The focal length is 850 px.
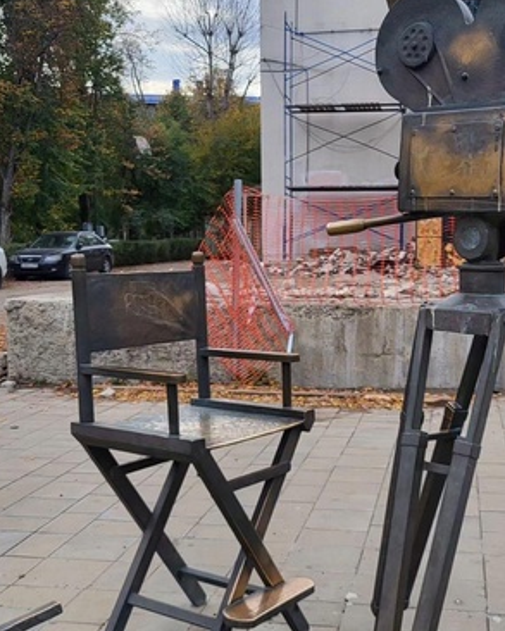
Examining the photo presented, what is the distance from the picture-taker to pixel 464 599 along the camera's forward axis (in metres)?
3.37

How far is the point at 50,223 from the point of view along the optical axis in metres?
29.7

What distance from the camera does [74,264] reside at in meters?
2.79

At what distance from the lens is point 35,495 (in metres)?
4.83

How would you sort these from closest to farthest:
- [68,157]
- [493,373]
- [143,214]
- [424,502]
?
[493,373] → [424,502] → [68,157] → [143,214]

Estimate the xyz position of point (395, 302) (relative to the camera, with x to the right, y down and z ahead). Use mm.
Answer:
(1261, -111, 7498)

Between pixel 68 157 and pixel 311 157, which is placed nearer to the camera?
pixel 311 157

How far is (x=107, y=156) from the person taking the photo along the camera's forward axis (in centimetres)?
3339

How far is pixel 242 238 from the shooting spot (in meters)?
7.60

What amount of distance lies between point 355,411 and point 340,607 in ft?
12.1

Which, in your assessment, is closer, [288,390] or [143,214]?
[288,390]

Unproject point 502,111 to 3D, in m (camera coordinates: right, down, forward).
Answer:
(0.59, -0.48, 2.03)

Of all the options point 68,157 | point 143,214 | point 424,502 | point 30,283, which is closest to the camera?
point 424,502

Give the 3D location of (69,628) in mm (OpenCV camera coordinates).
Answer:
(-687, 1177, 3171)

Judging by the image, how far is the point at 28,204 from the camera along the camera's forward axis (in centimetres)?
2825

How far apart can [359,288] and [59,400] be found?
112 inches

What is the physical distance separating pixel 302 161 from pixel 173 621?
1385 cm

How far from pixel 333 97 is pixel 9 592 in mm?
13904

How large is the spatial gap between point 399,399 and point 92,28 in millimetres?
22672

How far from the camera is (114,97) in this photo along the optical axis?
31638mm

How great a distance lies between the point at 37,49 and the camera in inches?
949

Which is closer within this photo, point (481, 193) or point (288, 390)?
point (481, 193)

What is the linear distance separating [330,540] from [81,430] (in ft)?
5.60
